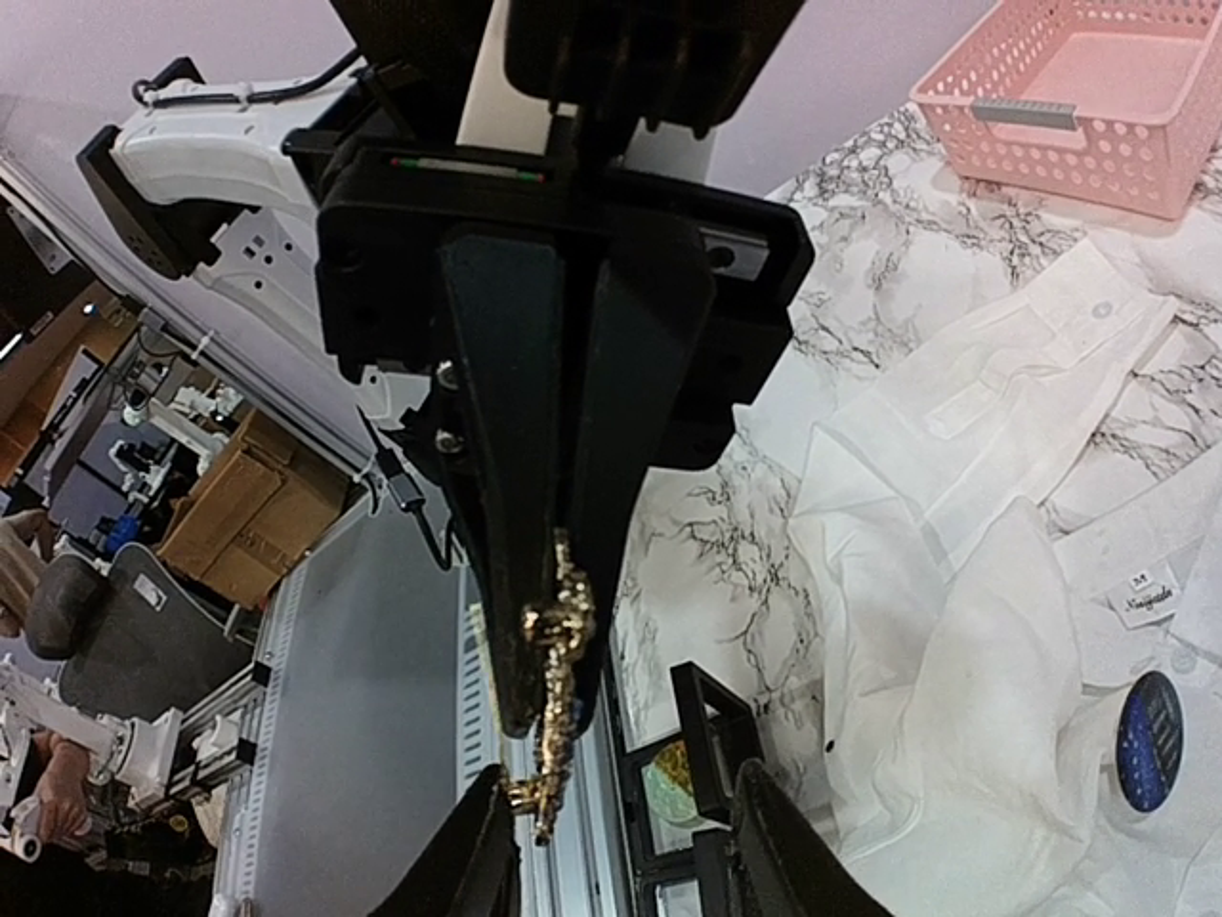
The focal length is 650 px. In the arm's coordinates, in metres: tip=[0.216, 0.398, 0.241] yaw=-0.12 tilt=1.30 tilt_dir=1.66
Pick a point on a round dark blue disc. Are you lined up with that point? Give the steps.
Round dark blue disc: pixel (1152, 721)
Going straight down, the gripper lands at: (621, 791)
Gap right in the picture ≈ 0.096 m
Gap up in the picture ≈ 0.011 m
Picture right, in the arm's axes = (cos(yaw), sin(yaw)) = (cos(-0.12), sin(-0.12)) = (0.993, -0.120)
Picture up, in the arm's axes = (-sin(yaw), cos(yaw)) = (0.120, 0.993)
Move = gap right × picture right + gap up × picture up = 0.096 × (0.993, -0.120) + 0.011 × (0.120, 0.993) = (0.097, -0.001) m
New position = tip + move = (0.216, 0.398) + (0.097, -0.001) = (0.313, 0.397) m
Distance to move = √(0.097² + (-0.001)²) = 0.097 m
Lined up (within 0.02 m)? 0.097 ≥ 0.02, so no
